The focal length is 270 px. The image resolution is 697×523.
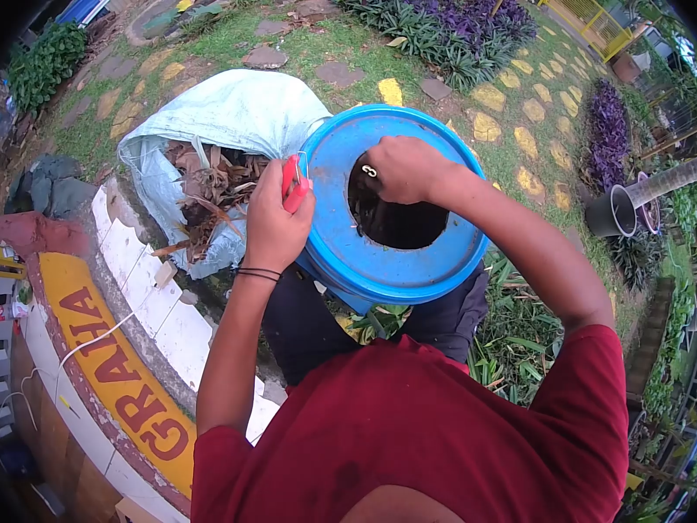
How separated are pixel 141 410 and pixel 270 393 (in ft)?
1.765

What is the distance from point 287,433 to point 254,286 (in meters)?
0.188

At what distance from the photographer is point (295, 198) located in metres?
0.281

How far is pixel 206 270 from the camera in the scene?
61.8cm

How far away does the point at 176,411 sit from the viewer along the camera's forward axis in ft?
2.659

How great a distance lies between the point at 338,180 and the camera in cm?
35.6

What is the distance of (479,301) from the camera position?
600mm

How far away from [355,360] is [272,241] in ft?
0.851

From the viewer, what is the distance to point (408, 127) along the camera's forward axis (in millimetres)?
391

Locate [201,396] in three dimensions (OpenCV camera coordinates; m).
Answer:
(-0.207, 0.186, 0.298)

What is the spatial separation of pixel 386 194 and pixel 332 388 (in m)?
0.281

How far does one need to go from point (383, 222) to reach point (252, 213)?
410 mm

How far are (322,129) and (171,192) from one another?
0.445 m

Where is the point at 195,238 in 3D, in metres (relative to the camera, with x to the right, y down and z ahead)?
(-0.380, -0.060, 0.585)

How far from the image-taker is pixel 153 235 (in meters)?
0.978

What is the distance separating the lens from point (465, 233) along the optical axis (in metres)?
0.378

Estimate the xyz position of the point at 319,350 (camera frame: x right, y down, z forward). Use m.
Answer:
(-0.065, 0.194, 0.564)

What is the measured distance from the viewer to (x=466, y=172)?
26.1 centimetres
